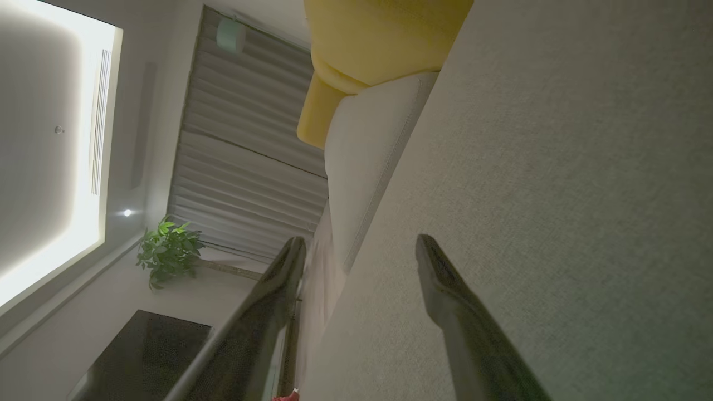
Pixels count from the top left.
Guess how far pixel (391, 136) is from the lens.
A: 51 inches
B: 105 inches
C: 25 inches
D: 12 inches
C
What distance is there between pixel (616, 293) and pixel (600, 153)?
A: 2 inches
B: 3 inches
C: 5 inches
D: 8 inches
B
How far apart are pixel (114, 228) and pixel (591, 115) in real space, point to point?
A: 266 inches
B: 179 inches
B
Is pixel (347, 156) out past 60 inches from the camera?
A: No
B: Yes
A
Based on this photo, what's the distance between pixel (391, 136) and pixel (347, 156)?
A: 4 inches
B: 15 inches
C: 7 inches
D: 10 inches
B
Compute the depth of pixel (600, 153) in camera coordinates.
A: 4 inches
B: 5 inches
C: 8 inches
B
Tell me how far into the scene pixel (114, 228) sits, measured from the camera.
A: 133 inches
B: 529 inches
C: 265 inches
A
